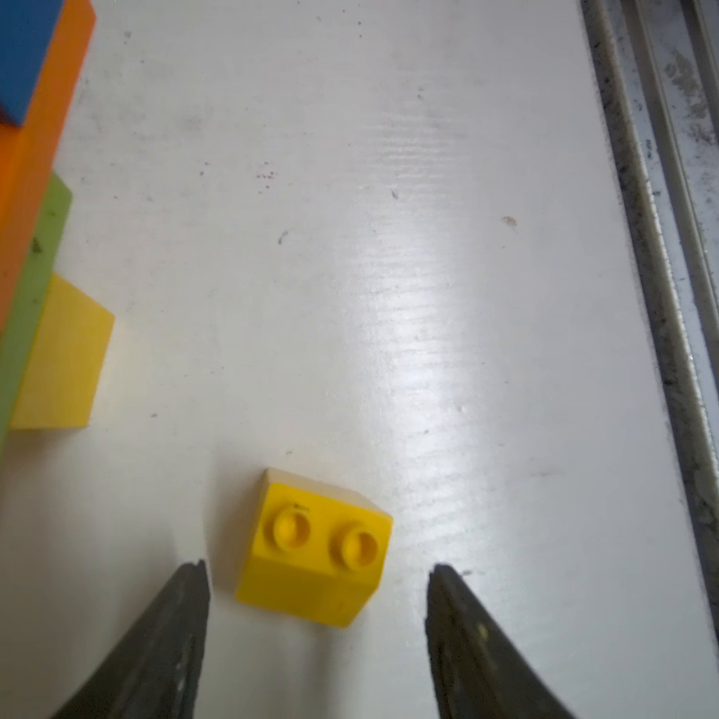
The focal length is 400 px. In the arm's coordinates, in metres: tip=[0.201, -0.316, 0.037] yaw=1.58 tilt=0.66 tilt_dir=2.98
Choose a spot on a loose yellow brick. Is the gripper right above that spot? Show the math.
Loose yellow brick: at (313, 547)
Going straight down, the gripper lands at: (318, 585)
Offset right in the image ≈ -0.002 m
Offset up in the image ≈ 0.009 m
Image right, in the arm's axes = (cos(yaw), sin(yaw)) = (cos(1.58), sin(1.58)) = (-0.009, 1.000)
Image up, in the arm's axes = (-sin(yaw), cos(yaw)) = (-1.000, -0.009)
Move = offset right · image right + offset up · image up = -0.002 · (-0.009, 1.000) + 0.009 · (-1.000, -0.009) = (-0.009, -0.002) m
New position = tip + move = (0.201, -0.316) + (-0.009, -0.002) = (0.192, -0.318) m
Distance to move = √((-0.009)² + (-0.002)²) = 0.009 m
Lined up (within 0.02 m)? 0.009 < 0.02, so yes
